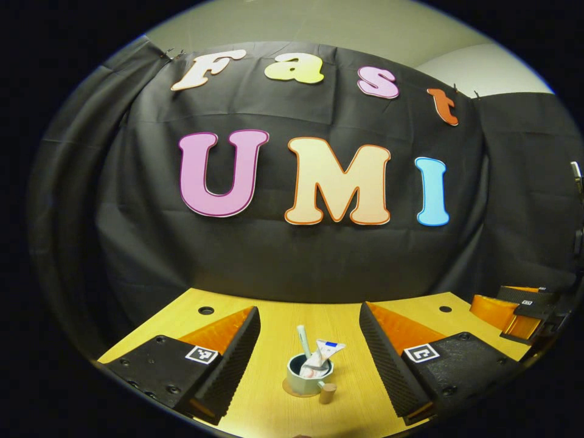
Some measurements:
Point (246,318) appears at a camera distance of 118 mm.
In this image, the depth of point (290,135) is roughly 598 mm.
The range from the camera to the wooden desktop @ (280,316) is 547 mm.
